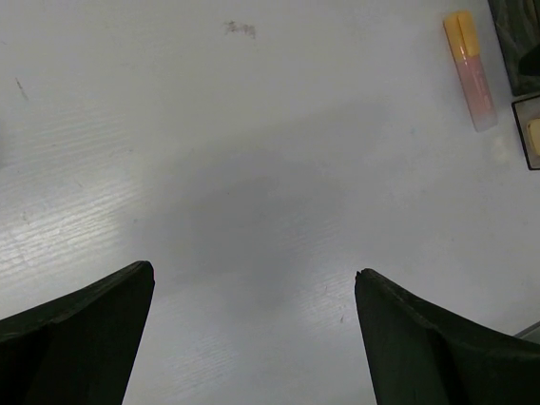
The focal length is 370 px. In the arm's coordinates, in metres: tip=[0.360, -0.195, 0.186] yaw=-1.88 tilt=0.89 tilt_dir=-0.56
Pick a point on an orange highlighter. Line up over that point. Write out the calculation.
Orange highlighter: at (460, 28)
Where the gripper would land: (200, 245)
Offset right in the picture ≈ 0.242 m
Offset up in the picture ≈ 0.205 m
Picture right, in the arm's axes = (cos(yaw), sin(yaw)) = (cos(-1.88), sin(-1.88)) = (-0.304, -0.953)
Picture up, in the arm's axes = (-sin(yaw), cos(yaw)) = (0.953, -0.304)
Move = offset right × picture right + offset up × picture up = 0.242 × (-0.304, -0.953) + 0.205 × (0.953, -0.304) = (0.122, -0.293) m
Goal = tip + move = (0.360, -0.195) + (0.122, -0.293) = (0.482, -0.488) m
Length of the move = √(0.122² + (-0.293)²) = 0.317 m
Lined up before the move (within 0.02 m)? 0.317 ≥ 0.02, so no
